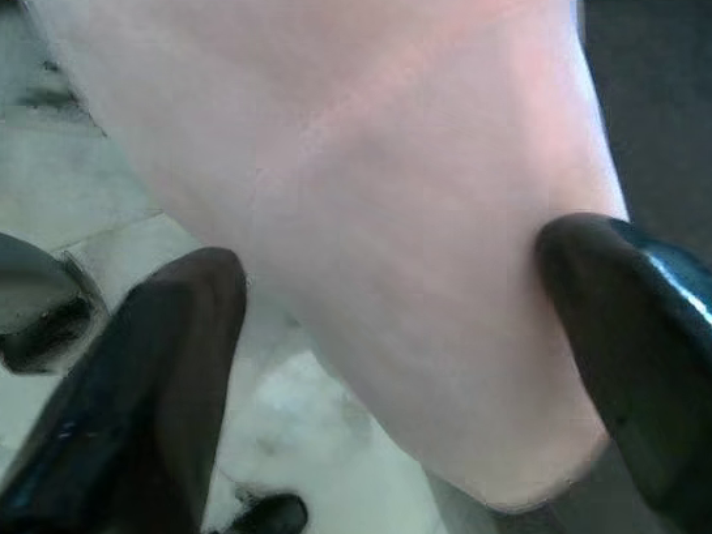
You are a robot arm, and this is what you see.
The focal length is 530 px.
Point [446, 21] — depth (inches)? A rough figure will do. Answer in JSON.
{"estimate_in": 3}

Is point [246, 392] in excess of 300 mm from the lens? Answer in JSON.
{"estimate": true}

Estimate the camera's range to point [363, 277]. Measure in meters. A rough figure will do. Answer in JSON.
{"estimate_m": 0.10}

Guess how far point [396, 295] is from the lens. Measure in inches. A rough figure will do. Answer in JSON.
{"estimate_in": 4}

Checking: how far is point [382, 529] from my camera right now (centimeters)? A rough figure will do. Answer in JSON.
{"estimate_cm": 64}

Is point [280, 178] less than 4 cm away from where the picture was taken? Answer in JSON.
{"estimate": false}

